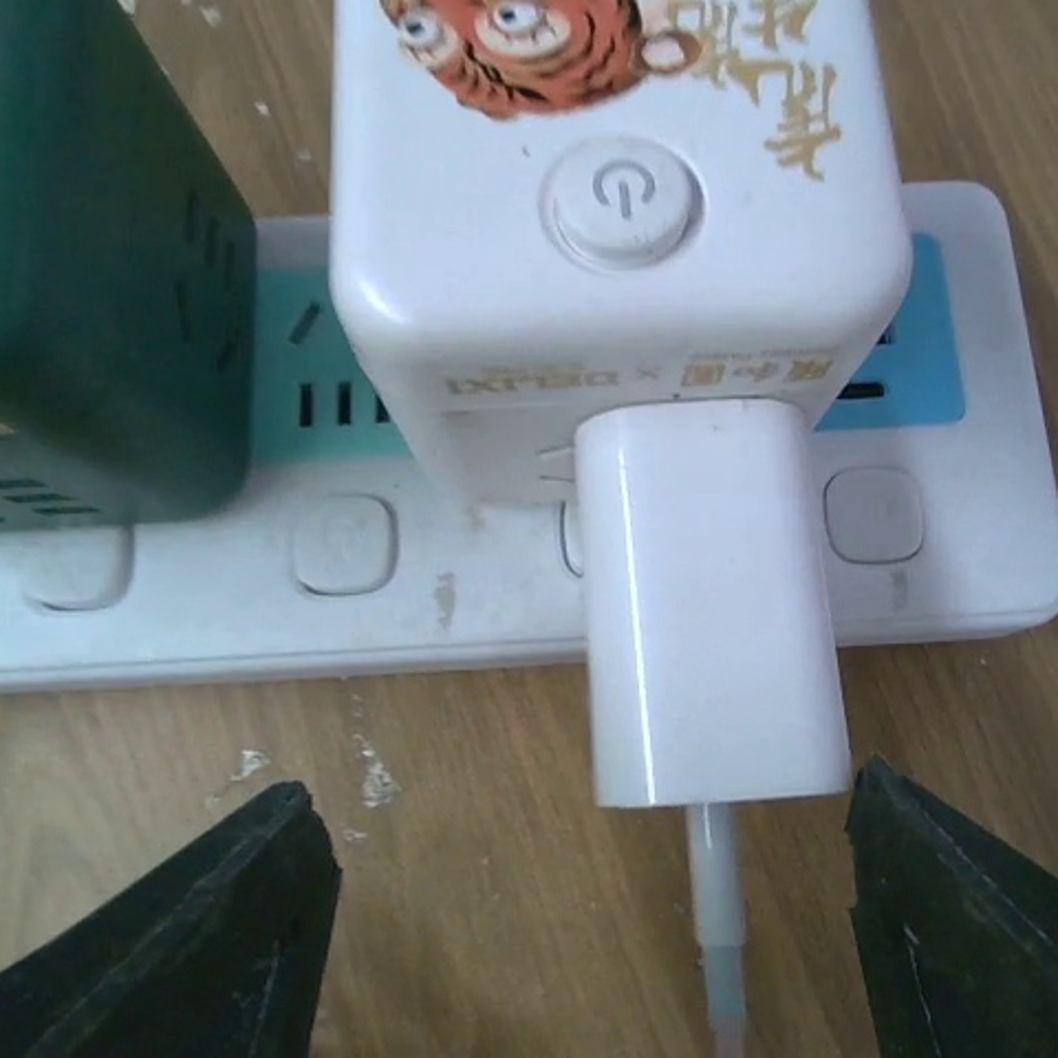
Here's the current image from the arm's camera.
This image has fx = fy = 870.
In the picture, is the round power button further left or further right than the dark green block located at (67, 232)? -> right
Is the dark green block located at (67, 232) sitting left or right of the white charger in the photo? -> left
Is the round power button more than 3 cm wide from edge to edge? Yes or no? -> No
